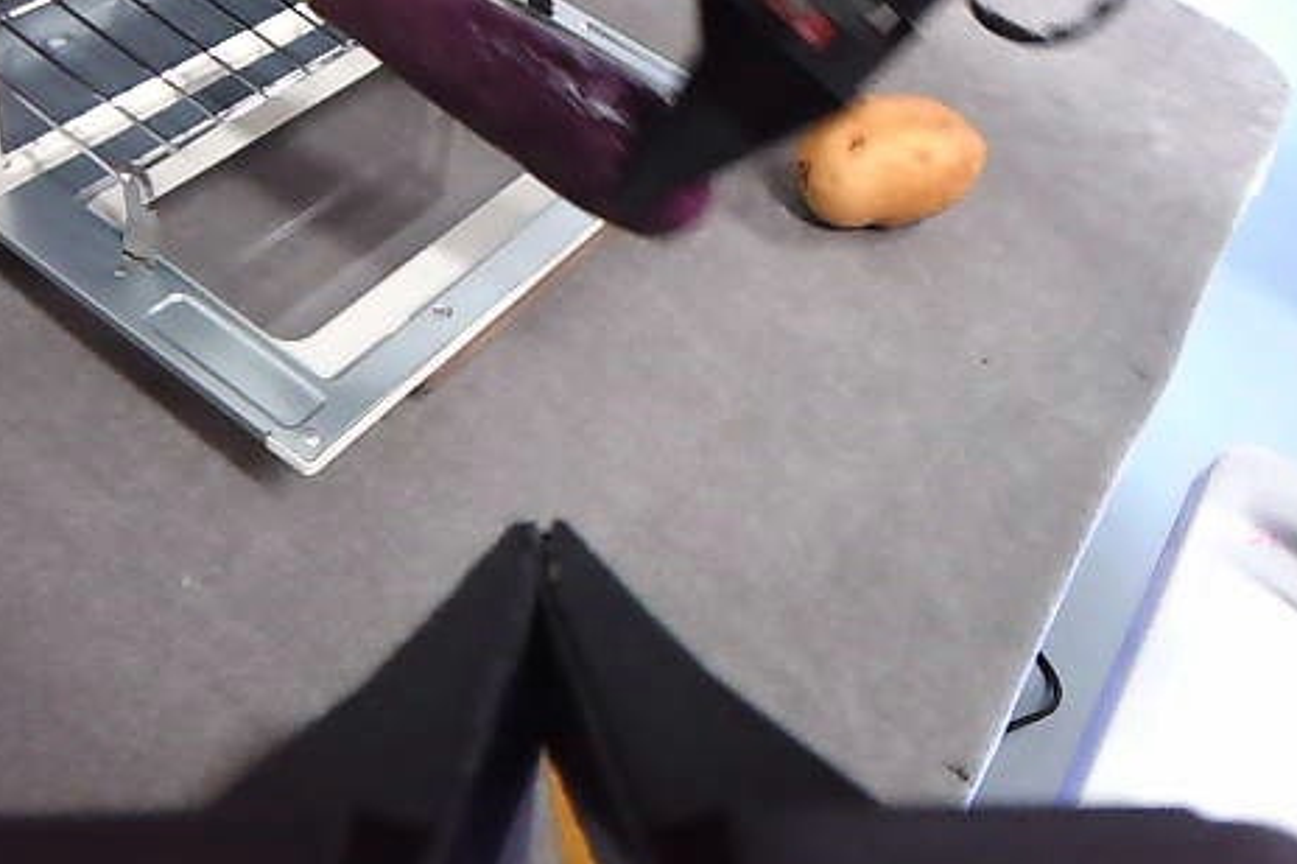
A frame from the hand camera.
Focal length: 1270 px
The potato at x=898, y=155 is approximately 6.0 cm in width.
